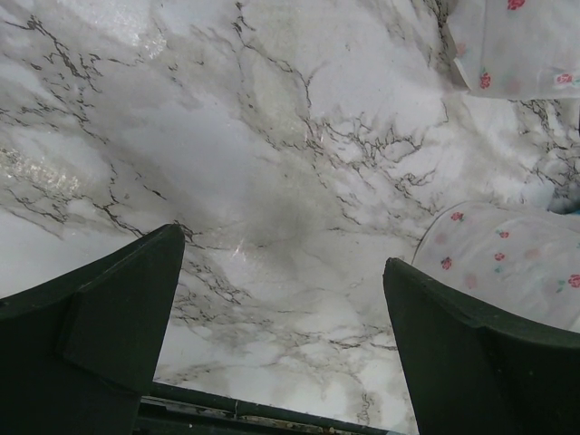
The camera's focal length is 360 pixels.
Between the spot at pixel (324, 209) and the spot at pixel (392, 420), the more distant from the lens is the spot at pixel (392, 420).
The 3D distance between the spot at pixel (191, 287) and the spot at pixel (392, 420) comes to 24.7 centimeters.
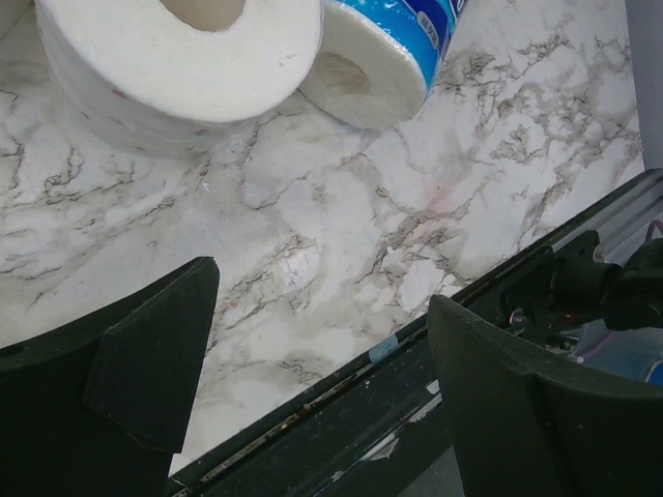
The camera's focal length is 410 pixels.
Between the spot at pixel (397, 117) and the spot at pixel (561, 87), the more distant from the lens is the spot at pixel (561, 87).
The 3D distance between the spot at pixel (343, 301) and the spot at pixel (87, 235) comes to 18.9 centimeters.
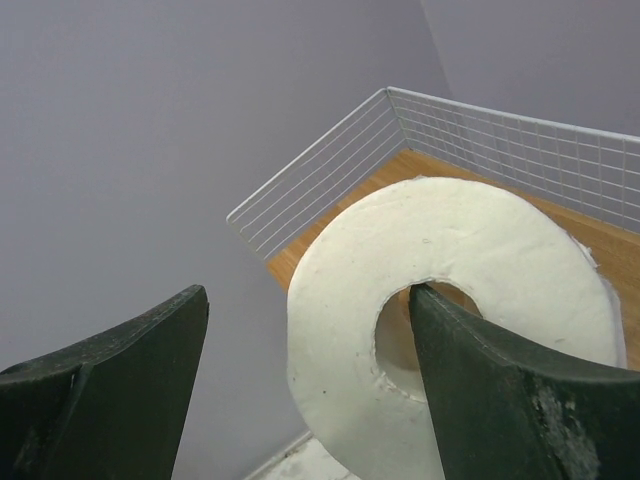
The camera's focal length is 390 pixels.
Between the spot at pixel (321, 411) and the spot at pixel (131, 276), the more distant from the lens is the spot at pixel (131, 276).
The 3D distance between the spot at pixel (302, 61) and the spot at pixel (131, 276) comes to 31.9 centimeters.
